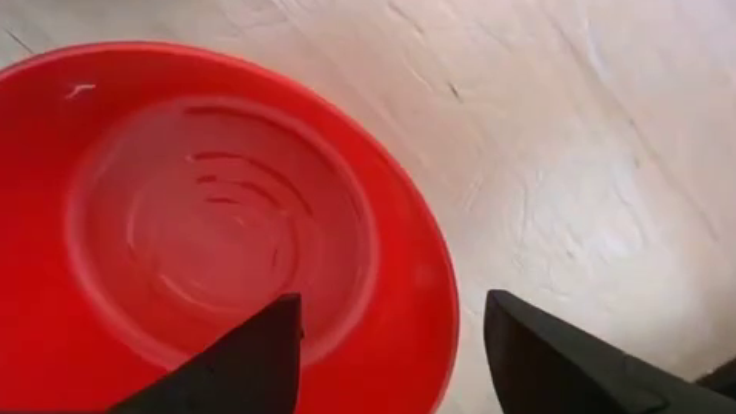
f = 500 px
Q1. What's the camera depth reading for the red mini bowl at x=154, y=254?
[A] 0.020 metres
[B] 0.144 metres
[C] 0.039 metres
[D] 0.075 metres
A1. B

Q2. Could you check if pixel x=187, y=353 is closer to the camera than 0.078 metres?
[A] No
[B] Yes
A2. A

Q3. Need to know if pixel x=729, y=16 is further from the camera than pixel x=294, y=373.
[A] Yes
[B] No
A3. A

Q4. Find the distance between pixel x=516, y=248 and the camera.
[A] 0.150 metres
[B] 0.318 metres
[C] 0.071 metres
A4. A

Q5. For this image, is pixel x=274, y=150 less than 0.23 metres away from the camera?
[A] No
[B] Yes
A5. B

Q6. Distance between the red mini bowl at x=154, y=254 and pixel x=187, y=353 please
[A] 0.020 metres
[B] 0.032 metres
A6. B

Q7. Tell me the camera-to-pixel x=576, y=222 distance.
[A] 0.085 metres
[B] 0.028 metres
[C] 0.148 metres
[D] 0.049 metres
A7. C

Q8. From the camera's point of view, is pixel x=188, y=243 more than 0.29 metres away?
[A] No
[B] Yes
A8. A

